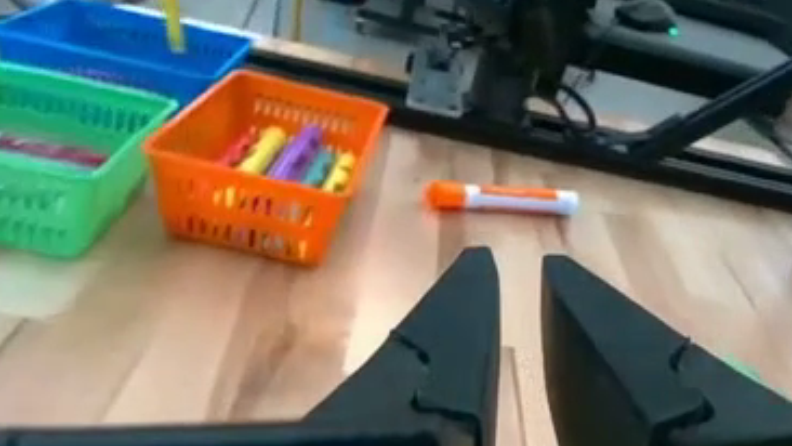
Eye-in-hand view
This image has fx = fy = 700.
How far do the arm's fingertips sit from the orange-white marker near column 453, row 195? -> Estimated at 0.389 m.
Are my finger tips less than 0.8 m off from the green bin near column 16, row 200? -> yes
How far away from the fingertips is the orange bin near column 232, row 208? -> 0.298 m from the fingertips.
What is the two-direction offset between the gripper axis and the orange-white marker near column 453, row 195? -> Shift 0.018 m left and 0.138 m down.
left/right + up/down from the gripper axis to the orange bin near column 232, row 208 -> The in-plane displacement from the gripper axis to the orange bin near column 232, row 208 amounts to 0.135 m left and 0.098 m down.
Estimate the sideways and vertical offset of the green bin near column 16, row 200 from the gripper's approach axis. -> In the end effector's frame, pointing the fingers straight at the green bin near column 16, row 200 calls for a shift of 0.224 m left and 0.076 m down.
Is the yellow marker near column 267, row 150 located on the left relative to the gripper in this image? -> yes
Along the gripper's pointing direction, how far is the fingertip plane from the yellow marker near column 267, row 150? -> Approx. 0.342 m.
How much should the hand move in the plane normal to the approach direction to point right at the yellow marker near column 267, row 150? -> The gripper should go 0.141 m left and 0.097 m down.
